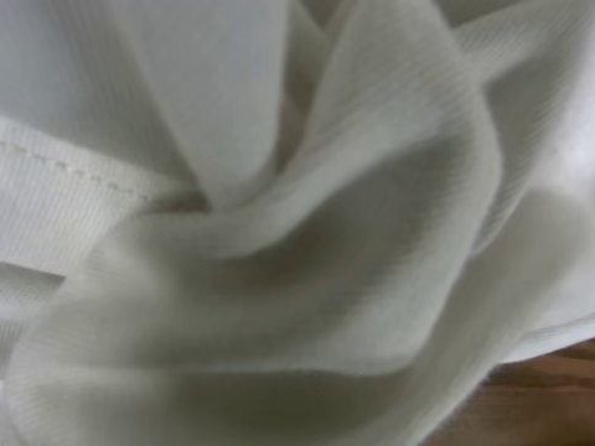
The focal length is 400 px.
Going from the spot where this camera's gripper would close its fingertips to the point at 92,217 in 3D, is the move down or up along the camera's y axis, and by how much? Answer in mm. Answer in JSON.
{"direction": "up", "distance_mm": 35}

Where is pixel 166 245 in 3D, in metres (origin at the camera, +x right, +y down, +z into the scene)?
(-0.020, 0.004, 0.061)

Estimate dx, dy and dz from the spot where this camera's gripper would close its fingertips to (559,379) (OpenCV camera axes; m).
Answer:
(0.110, 0.030, 0.070)

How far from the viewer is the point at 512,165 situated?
68mm

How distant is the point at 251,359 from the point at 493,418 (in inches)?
6.26

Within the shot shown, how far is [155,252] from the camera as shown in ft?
0.201

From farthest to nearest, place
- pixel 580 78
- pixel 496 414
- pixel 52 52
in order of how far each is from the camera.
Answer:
1. pixel 496 414
2. pixel 580 78
3. pixel 52 52

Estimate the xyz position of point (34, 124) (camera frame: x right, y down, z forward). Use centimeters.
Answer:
(-3.2, -1.2, 4.8)

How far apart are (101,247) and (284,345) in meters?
0.032

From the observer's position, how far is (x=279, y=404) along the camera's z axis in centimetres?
6.7

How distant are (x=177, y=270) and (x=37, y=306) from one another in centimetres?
2.5

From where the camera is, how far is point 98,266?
0.202 feet

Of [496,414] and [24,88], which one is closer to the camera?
[24,88]

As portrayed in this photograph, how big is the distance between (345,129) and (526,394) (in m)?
0.165

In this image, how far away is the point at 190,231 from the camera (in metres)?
0.060

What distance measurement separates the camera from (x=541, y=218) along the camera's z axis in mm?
80

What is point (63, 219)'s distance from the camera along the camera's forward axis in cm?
5.6

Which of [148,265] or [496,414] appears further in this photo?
[496,414]

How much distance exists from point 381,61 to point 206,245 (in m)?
0.036

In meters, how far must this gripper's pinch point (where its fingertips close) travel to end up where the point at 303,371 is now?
0.032

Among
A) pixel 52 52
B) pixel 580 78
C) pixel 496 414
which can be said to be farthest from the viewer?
pixel 496 414

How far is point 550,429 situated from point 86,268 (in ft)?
0.808

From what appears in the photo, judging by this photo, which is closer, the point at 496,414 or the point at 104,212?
the point at 104,212

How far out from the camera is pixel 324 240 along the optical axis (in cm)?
6.3

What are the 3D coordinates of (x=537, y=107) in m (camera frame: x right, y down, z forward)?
(0.039, -0.019, 0.066)

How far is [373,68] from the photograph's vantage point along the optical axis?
53 mm

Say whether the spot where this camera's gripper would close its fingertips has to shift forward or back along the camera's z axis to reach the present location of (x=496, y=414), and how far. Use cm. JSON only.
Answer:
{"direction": "forward", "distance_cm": 7.8}
